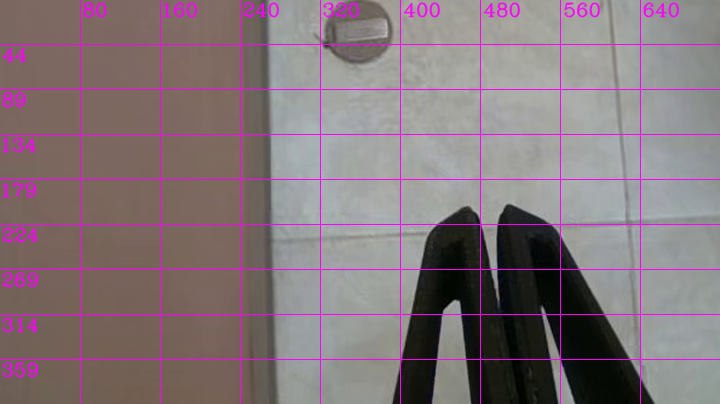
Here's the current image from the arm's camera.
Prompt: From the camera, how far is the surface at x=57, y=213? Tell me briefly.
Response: Its depth is about 368 millimeters.

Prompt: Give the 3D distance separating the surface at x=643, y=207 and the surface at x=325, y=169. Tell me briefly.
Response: Around 272 millimeters, point to point.

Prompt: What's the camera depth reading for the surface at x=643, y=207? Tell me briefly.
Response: 638 millimeters.

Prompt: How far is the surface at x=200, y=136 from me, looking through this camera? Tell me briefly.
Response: Roughly 560 millimeters from the viewpoint.

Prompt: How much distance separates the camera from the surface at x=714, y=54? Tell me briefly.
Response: It's about 665 millimeters away.

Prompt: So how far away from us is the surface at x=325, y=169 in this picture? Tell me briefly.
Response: About 694 millimeters.

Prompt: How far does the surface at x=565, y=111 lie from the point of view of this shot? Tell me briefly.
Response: Roughly 669 millimeters from the viewpoint.

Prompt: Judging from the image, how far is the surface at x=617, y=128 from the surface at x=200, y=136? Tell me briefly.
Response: Straight line: 342 millimeters.

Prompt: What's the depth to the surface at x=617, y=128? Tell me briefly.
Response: Somewhere near 658 millimeters.

